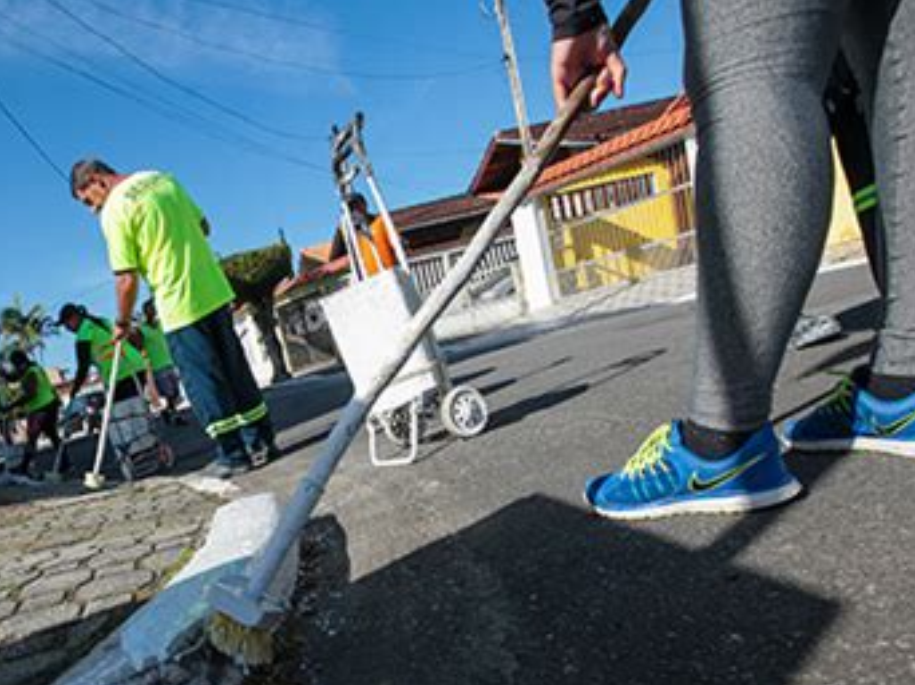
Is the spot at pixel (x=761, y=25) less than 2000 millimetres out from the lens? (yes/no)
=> Yes
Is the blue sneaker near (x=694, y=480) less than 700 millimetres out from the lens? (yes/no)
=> No
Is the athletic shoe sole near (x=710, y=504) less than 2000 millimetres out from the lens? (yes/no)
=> Yes
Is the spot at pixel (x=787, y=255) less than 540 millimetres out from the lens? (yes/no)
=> No
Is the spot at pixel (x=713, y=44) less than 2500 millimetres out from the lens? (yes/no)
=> Yes
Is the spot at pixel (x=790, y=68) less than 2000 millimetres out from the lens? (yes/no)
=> Yes
